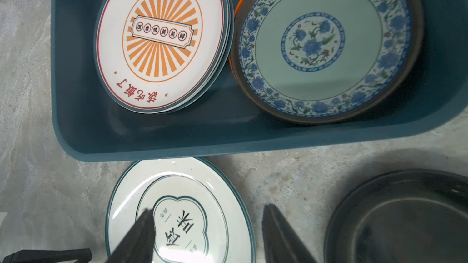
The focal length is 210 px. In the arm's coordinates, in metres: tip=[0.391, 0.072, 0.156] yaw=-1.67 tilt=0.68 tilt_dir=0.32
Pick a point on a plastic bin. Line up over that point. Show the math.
Plastic bin: pixel (221, 125)
Spot straight below the gripper: (249, 171)
Gap right in the picture ~ -0.029 m
Gap up in the picture ~ 0.047 m
Picture right, in the arm's axes = (cos(yaw), sin(yaw)) = (cos(-1.67), sin(-1.67)) = (-0.099, -0.995)
Picture up, in the arm's axes = (-sin(yaw), cos(yaw)) = (0.995, -0.099)
Move = gap right * picture right + gap up * picture up = -0.029 * (-0.099, -0.995) + 0.047 * (0.995, -0.099) = (0.050, 0.024) m
Goal = tip + move = (0.391, 0.072) + (0.050, 0.024) = (0.441, 0.096) m
Length of the move = sqrt(0.050**2 + 0.024**2) = 0.055 m
Lined up before moving (within 0.02 m)? 0.055 >= 0.02, so no
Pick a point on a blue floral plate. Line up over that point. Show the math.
Blue floral plate: pixel (325, 49)
Spot straight below the gripper: (249, 171)
Gap right in the picture ~ 0.078 m
Gap up in the picture ~ 0.113 m
Picture right, in the arm's axes = (cos(yaw), sin(yaw)) = (cos(-1.67), sin(-1.67)) = (-0.099, -0.995)
Picture up, in the arm's axes = (-sin(yaw), cos(yaw)) = (0.995, -0.099)
Move = gap right * picture right + gap up * picture up = 0.078 * (-0.099, -0.995) + 0.113 * (0.995, -0.099) = (0.105, -0.089) m
Goal = tip + move = (0.391, 0.072) + (0.105, -0.089) = (0.496, -0.017) m
Length of the move = sqrt(0.105**2 + (-0.089)**2) = 0.138 m
Lined up before moving (within 0.02 m)? 0.138 >= 0.02, so no
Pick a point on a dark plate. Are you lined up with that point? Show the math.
Dark plate: pixel (423, 229)
Spot straight below the gripper: (249, 171)
Gap right in the picture ~ 0.144 m
Gap up in the picture ~ -0.035 m
Picture right, in the arm's axes = (cos(yaw), sin(yaw)) = (cos(-1.67), sin(-1.67)) = (-0.099, -0.995)
Picture up, in the arm's axes = (-sin(yaw), cos(yaw)) = (0.995, -0.099)
Move = gap right * picture right + gap up * picture up = 0.144 * (-0.099, -0.995) + (-0.035) * (0.995, -0.099) = (-0.049, -0.140) m
Goal = tip + move = (0.391, 0.072) + (-0.049, -0.140) = (0.342, -0.068) m
Length of the move = sqrt((-0.049)**2 + (-0.140)**2) = 0.148 m
Lined up (within 0.02 m)? 0.148 >= 0.02, so no
